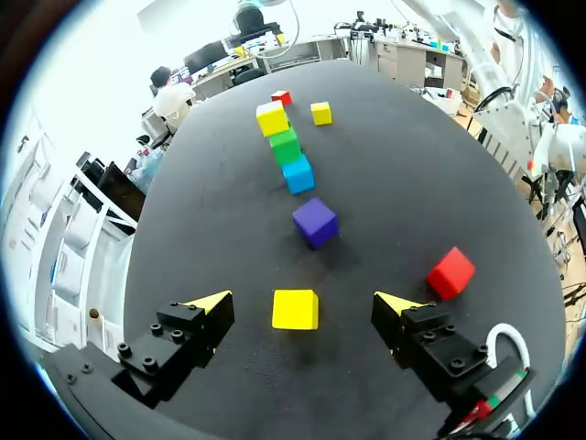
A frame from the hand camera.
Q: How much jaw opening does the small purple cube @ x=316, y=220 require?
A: About 0.033 m across.
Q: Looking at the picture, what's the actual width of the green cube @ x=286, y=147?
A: Around 0.029 m across.
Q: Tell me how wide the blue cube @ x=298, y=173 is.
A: 0.029 m, roughly.
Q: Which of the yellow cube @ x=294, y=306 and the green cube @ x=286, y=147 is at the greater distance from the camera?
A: Farther: the green cube
